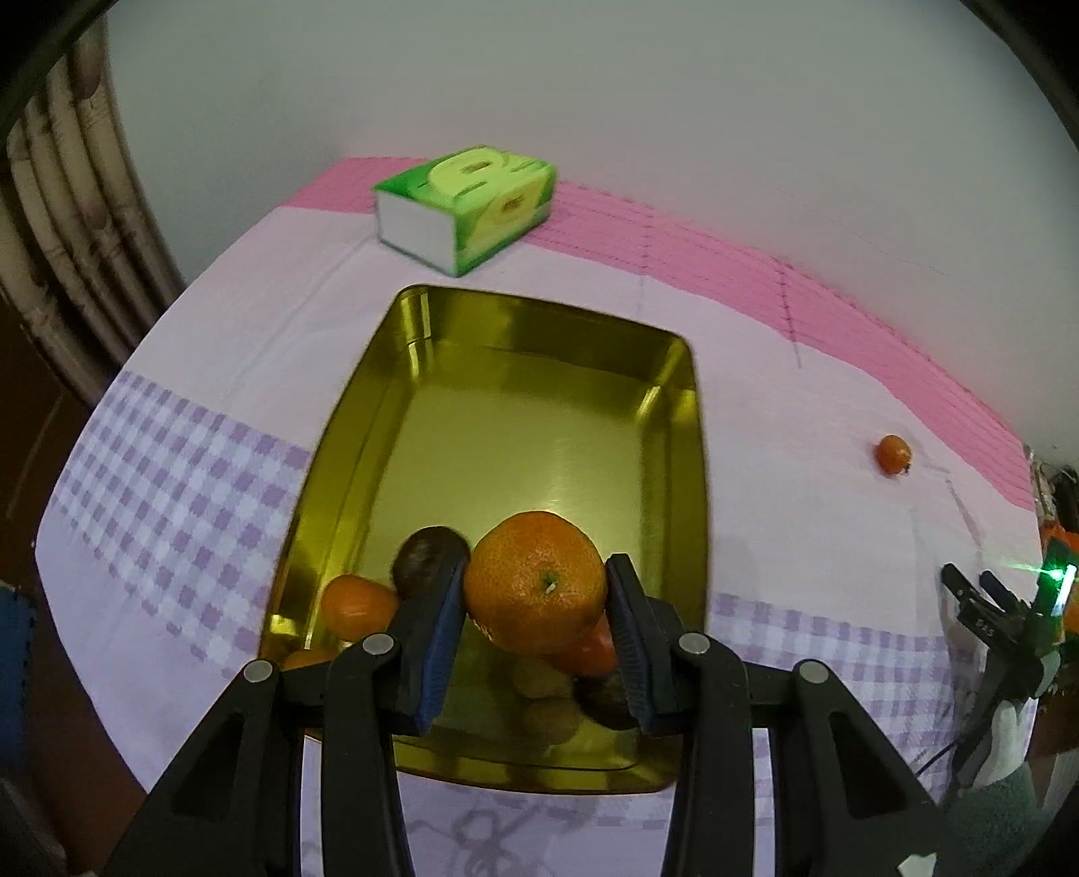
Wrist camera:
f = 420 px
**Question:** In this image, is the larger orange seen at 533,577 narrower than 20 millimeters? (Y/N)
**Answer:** N.

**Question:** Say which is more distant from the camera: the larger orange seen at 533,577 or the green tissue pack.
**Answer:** The green tissue pack lies farther out.

